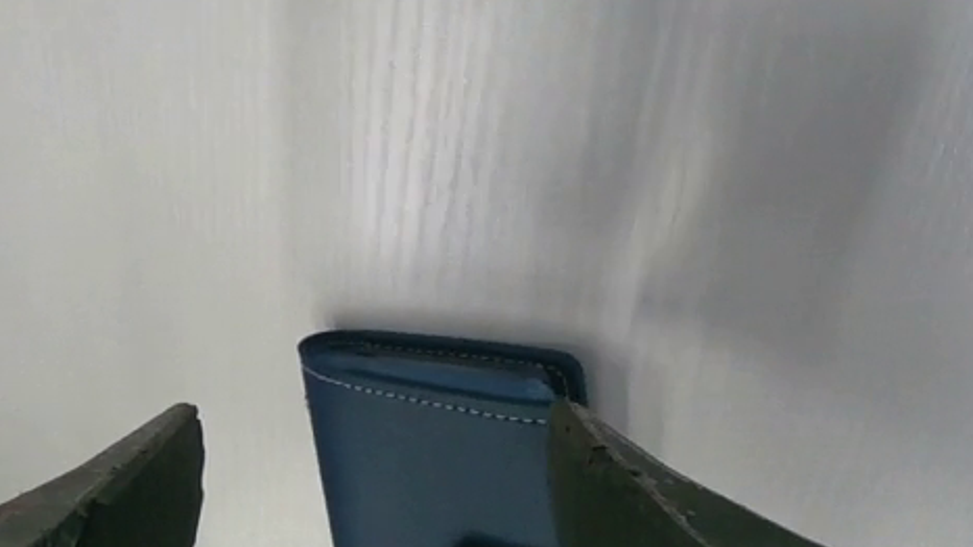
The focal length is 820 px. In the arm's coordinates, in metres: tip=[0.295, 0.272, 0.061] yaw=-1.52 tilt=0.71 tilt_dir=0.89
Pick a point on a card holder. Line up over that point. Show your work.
Card holder: at (431, 433)
Spot straight below the gripper: (492, 326)
Error right in the image ~ -0.008 m
Error up in the image ~ -0.024 m
Image right, in the arm's axes = (cos(yaw), sin(yaw)) = (cos(-1.52), sin(-1.52)) = (0.051, -0.999)
Image up, in the arm's axes = (-sin(yaw), cos(yaw)) = (0.999, 0.051)
Move = error right * image right + error up * image up = -0.008 * (0.051, -0.999) + (-0.024) * (0.999, 0.051) = (-0.024, 0.007) m
Target = tip + move = (0.295, 0.272) + (-0.024, 0.007) = (0.271, 0.279) m
Distance to move = sqrt((-0.024)**2 + 0.007**2) = 0.025 m
Lined up before moving (within 0.02 m)? 0.025 >= 0.02, so no
